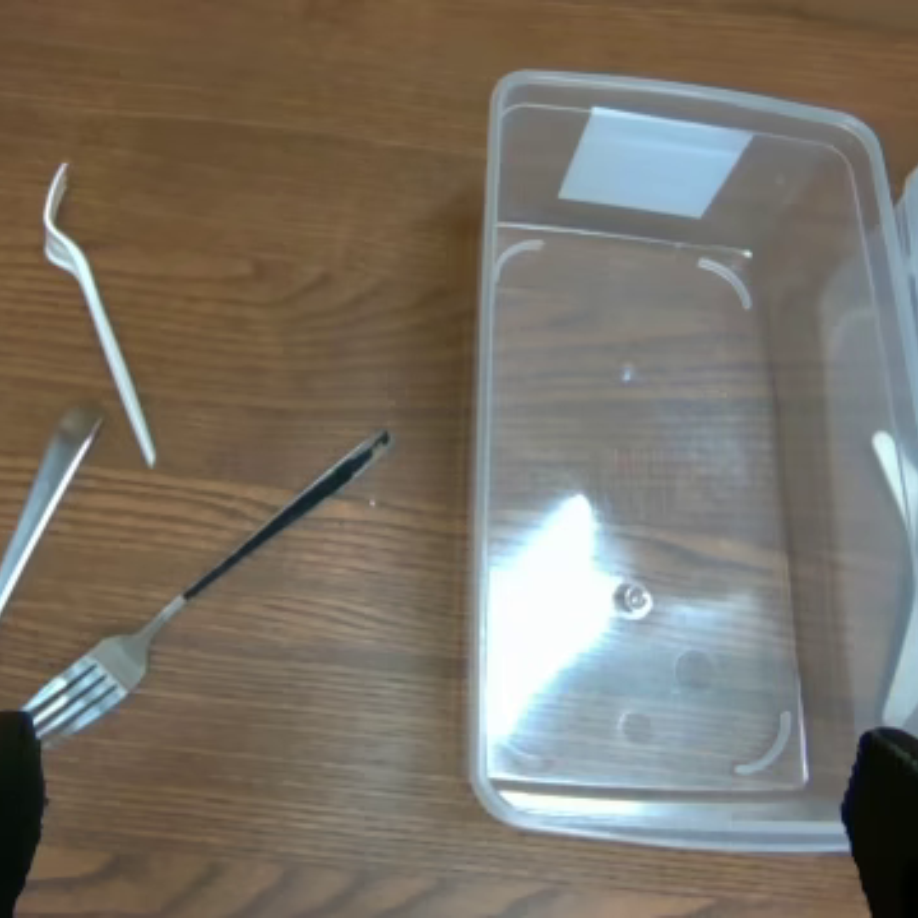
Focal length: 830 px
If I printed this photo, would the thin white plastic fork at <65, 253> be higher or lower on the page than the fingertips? Higher
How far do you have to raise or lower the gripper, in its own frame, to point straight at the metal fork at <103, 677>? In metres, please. Down 0.164 metres
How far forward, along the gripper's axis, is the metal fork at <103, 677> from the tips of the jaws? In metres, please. Roughly 0.203 metres
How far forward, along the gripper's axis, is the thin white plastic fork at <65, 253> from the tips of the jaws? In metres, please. Roughly 0.348 metres
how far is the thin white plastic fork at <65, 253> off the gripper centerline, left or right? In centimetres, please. Left 19.4 centimetres
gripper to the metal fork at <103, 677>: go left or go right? Left
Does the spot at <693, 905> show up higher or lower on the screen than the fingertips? Lower
